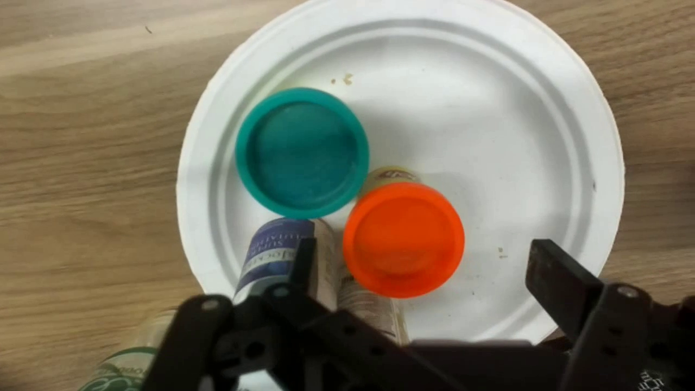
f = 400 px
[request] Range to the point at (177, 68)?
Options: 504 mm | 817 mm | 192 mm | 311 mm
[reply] 192 mm
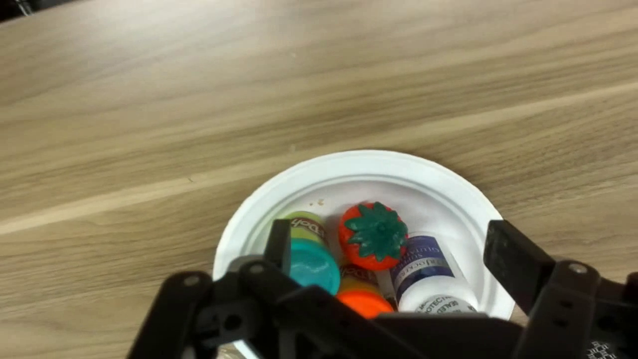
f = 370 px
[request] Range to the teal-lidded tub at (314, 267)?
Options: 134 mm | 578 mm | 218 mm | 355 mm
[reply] 218 mm
